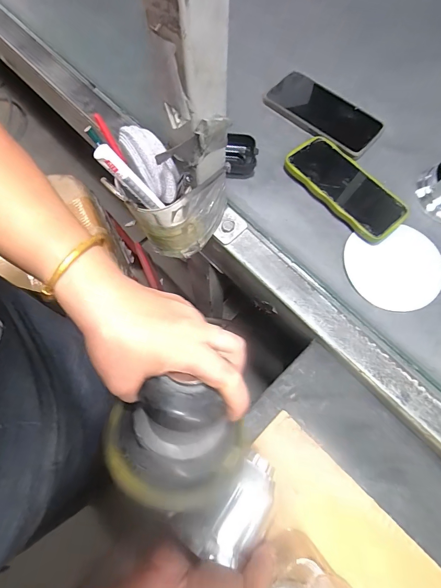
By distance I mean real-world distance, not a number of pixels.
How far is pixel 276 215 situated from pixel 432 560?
39.0 cm

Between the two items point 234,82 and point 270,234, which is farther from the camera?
point 234,82

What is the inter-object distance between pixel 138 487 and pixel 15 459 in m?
0.086

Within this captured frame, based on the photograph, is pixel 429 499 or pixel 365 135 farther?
pixel 365 135

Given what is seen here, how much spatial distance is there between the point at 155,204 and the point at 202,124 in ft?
0.310

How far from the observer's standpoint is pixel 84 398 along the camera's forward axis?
41.7 centimetres

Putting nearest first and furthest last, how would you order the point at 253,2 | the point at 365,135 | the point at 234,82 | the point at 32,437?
1. the point at 32,437
2. the point at 365,135
3. the point at 234,82
4. the point at 253,2

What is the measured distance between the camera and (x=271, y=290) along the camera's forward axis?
0.378 m

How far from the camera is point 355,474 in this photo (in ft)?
1.074

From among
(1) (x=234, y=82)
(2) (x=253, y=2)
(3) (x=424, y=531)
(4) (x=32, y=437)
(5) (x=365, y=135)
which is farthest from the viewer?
(2) (x=253, y=2)

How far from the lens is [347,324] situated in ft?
1.191

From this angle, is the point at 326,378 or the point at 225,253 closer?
the point at 326,378

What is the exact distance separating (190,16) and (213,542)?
35.1 centimetres

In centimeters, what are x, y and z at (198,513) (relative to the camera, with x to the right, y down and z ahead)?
(-1.7, 16.7, 24.5)

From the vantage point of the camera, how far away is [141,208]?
33.0 centimetres

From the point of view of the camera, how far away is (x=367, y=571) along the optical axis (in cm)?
29.1

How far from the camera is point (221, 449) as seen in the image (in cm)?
25.5

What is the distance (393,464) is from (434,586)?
0.099 m

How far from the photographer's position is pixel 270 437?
333mm

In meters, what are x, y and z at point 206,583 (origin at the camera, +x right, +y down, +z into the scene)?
(-0.009, 0.185, 0.206)

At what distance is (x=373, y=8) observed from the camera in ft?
2.038

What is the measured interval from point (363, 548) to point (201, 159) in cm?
39.3

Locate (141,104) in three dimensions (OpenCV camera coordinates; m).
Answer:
(-0.119, -0.285, 0.482)
